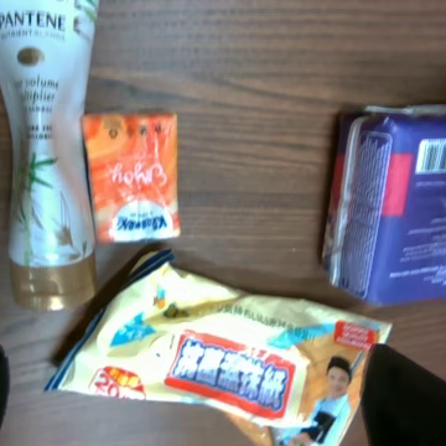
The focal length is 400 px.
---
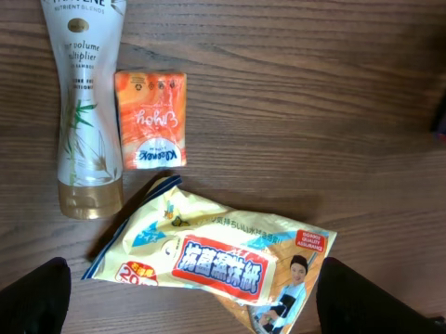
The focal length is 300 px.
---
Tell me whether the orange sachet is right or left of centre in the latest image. Left
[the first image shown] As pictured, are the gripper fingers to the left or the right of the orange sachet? Right
